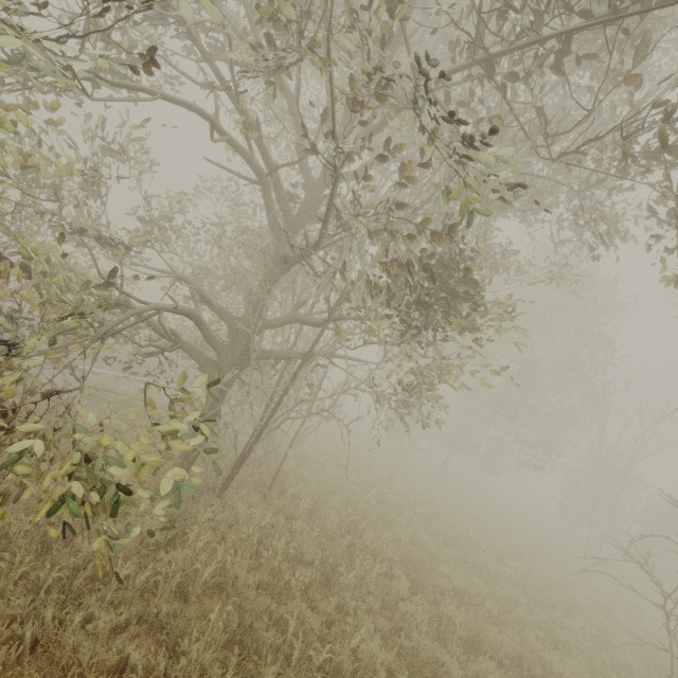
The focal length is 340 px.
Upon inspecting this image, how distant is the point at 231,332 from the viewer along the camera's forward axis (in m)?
7.21

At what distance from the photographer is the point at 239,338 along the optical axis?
7.10m

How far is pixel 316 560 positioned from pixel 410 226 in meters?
7.76

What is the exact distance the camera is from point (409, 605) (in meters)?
6.50

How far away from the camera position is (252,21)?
6062 mm

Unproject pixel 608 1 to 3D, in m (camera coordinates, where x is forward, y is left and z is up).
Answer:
(2.67, -2.13, 2.66)

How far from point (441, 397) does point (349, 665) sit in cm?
408

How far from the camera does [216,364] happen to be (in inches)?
272

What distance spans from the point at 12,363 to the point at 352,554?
23.8 ft

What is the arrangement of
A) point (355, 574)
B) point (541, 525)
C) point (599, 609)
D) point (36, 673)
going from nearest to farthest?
point (36, 673), point (355, 574), point (599, 609), point (541, 525)

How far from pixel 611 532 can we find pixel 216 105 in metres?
26.1

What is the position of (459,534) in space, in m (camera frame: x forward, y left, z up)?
(12.90, -4.57, -7.44)

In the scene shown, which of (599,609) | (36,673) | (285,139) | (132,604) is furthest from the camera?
(599,609)

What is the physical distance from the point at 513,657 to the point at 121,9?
13.3 meters

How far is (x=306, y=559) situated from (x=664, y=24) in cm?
1109

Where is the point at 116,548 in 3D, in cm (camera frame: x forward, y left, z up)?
(317, 208, -195)

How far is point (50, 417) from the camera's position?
24.0ft

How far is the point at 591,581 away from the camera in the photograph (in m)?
15.3

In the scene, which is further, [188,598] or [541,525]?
[541,525]

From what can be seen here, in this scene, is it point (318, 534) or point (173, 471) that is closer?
point (173, 471)

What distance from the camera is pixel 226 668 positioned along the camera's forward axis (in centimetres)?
382

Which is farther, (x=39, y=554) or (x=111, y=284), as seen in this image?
(x=39, y=554)
